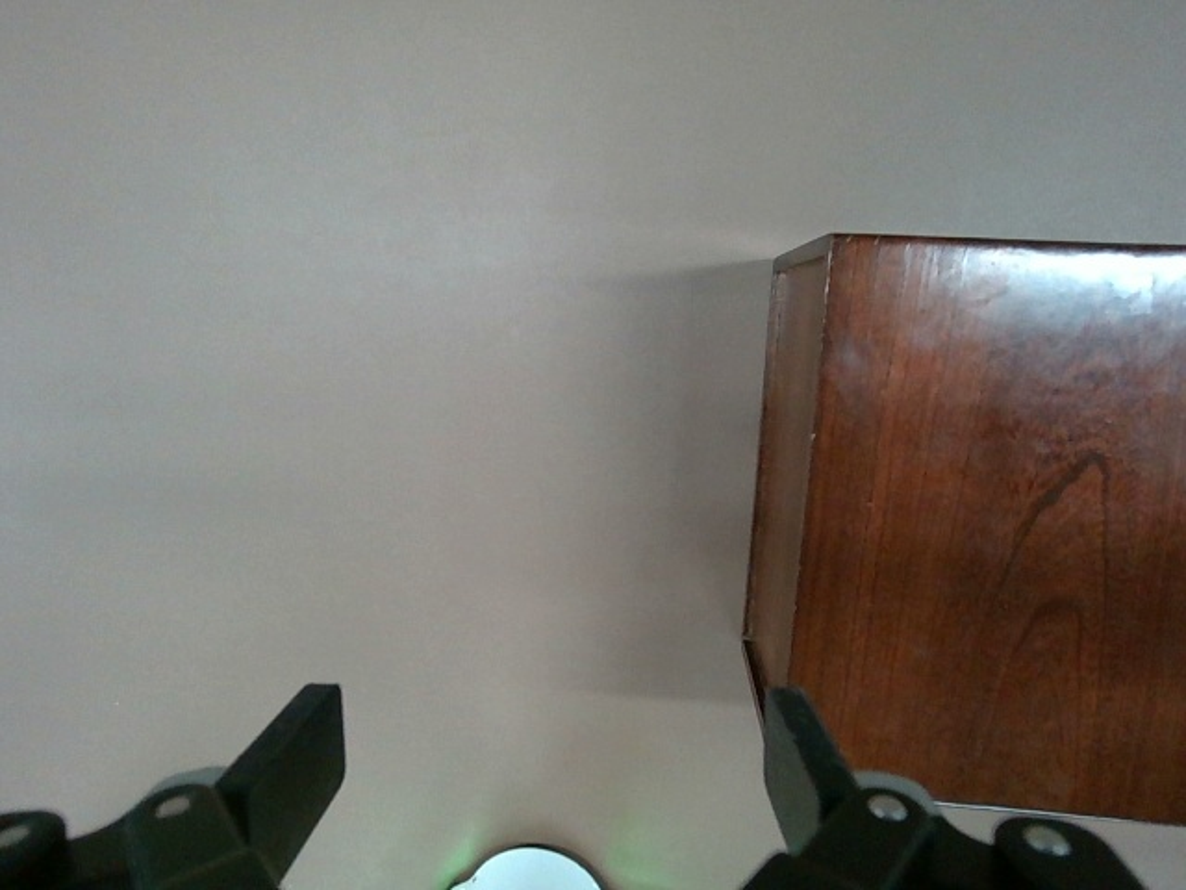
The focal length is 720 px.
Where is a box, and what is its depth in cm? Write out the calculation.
Location: (999, 538)
Endpoints: (961, 800), (983, 241)
Size in the image = sqrt((983 - 961)**2 + (800 - 241)**2) = 559 px
Physical size ~ 33.8 cm
Distance from the camera = focal length * physical size / size in the image = 720 * 33.8 / 559 = 43.5 cm
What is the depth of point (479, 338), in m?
0.630
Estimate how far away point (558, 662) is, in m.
0.683
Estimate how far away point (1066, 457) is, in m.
0.401
